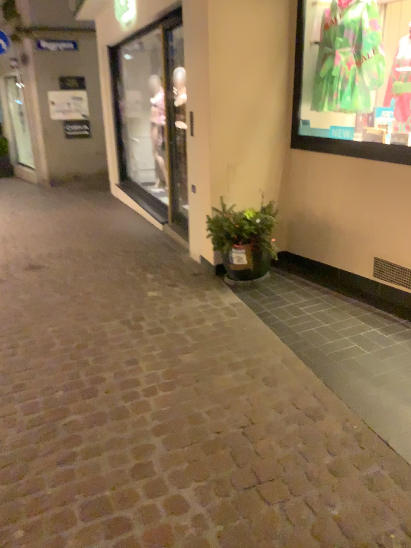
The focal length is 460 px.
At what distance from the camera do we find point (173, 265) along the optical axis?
4289 millimetres

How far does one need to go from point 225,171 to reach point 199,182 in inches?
9.0

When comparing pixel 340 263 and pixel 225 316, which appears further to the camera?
pixel 340 263

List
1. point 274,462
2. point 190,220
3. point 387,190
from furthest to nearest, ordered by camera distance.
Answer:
point 190,220 > point 387,190 > point 274,462

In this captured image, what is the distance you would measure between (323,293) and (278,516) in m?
2.02

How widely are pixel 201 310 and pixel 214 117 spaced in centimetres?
151

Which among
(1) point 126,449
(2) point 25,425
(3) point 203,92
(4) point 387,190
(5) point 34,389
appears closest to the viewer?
(1) point 126,449

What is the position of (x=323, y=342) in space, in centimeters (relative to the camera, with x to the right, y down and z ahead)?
(69, 43, 266)

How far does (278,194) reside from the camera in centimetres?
395

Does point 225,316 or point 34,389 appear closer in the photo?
point 34,389

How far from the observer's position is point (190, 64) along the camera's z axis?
136 inches

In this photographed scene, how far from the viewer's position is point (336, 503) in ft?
5.15

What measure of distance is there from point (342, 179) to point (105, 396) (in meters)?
2.20

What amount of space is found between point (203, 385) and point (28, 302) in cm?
195

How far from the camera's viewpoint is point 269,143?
3.75 meters

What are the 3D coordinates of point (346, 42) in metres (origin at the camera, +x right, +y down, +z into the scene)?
(1.02, -1.62, 3.28)

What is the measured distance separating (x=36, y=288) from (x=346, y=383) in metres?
2.74

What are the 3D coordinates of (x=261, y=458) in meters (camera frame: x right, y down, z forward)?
(0.22, 0.75, 1.80)

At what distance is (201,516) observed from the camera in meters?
1.55

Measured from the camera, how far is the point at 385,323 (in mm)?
2777

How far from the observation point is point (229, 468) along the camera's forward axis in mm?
1762

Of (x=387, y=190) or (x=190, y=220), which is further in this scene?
(x=190, y=220)

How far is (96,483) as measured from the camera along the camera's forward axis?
1.73 m
